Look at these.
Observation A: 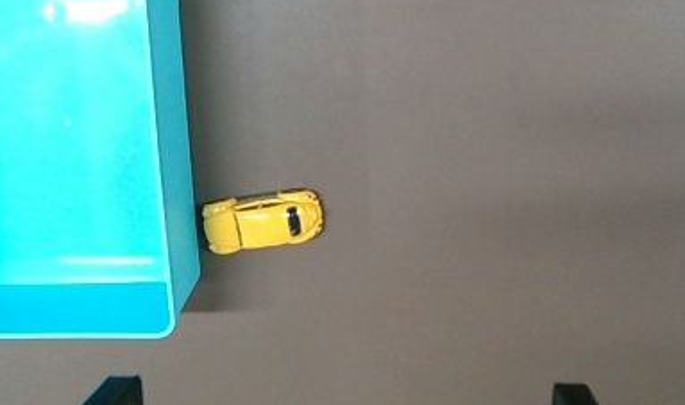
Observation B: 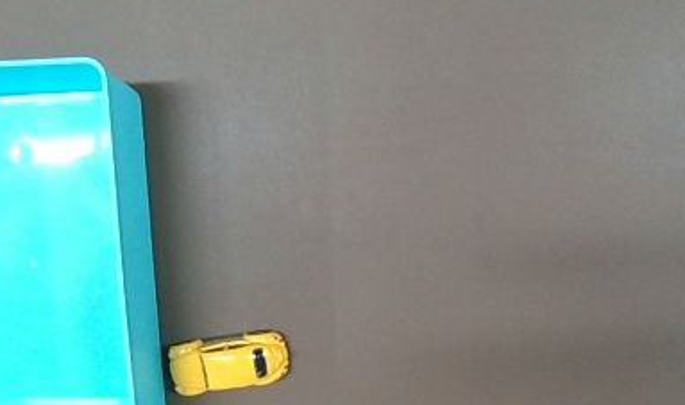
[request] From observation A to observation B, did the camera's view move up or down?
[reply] up
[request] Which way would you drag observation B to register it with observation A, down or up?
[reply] up
